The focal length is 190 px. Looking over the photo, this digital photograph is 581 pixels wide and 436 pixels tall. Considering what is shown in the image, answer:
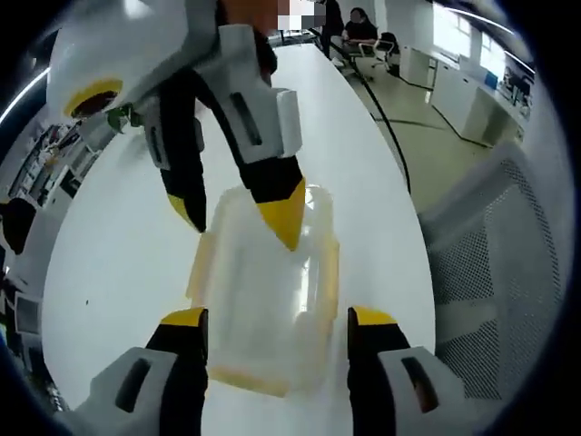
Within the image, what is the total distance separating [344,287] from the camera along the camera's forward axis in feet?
0.624

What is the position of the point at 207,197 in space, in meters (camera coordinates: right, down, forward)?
(-0.126, -0.035, 0.284)

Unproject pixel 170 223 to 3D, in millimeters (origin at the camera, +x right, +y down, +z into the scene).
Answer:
(-189, 6, 270)

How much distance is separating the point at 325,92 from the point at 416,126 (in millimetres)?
1816

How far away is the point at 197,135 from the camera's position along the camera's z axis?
13.4 cm

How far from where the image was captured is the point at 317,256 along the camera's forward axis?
212 mm

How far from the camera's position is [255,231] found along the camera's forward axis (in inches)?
9.46

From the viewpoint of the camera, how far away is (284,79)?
0.517 meters

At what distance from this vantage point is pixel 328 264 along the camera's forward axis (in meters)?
0.206

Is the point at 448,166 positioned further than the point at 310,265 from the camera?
Yes

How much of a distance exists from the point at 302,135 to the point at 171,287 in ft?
1.074

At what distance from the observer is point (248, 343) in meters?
0.171

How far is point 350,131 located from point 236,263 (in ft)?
0.983

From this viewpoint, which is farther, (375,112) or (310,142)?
(375,112)

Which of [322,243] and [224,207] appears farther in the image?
[224,207]

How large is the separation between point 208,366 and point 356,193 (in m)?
0.287

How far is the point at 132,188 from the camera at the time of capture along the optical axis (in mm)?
350
